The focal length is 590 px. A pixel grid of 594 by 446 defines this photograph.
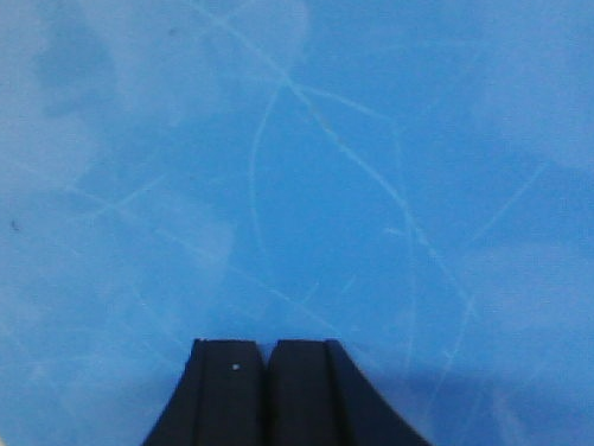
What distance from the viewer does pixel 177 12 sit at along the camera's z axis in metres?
0.095

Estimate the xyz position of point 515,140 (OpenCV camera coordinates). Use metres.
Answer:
(0.037, -0.014, 0.102)

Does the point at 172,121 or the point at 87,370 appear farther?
the point at 87,370

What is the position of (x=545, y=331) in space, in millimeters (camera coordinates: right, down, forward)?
(48, 21, 116)

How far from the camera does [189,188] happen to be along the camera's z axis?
0.350 ft

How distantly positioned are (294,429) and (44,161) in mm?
65

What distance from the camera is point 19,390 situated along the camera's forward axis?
12.8 centimetres

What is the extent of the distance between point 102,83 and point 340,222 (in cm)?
4.9

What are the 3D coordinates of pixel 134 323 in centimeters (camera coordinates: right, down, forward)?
(-3.3, 2.1, 11.9)

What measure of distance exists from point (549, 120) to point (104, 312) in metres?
0.090

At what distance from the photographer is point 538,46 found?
3.76 inches

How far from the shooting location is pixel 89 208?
110 mm

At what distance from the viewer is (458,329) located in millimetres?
117

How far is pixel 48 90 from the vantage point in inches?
3.98

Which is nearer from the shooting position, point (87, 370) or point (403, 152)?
point (403, 152)

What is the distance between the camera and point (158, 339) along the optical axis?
0.394 feet

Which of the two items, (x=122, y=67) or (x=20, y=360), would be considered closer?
(x=122, y=67)

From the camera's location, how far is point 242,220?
0.357 ft

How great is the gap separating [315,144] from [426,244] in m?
0.028

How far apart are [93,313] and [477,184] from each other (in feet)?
0.258

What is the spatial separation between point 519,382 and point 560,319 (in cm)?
1.6
